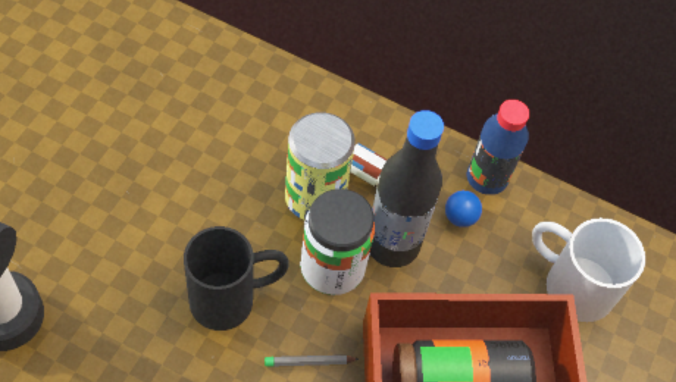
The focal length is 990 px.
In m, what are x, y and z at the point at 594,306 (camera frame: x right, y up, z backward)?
(0.260, -0.117, -1.000)

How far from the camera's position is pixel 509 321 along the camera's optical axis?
1.01 meters

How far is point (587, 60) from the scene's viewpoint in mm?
1322

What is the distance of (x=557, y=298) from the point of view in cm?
96.4

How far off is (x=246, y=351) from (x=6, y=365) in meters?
0.23

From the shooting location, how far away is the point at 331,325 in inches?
39.87

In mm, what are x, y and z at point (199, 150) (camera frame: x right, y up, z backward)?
(-154, 45, -1102)

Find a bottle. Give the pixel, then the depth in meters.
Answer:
[407, 193], 0.921 meters

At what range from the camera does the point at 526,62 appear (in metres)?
1.38

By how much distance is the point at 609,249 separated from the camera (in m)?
1.03

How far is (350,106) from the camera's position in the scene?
1.15m

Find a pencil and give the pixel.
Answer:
(307, 360)

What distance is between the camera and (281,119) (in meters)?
1.13

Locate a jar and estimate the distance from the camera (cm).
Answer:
[463,375], 92.5 cm
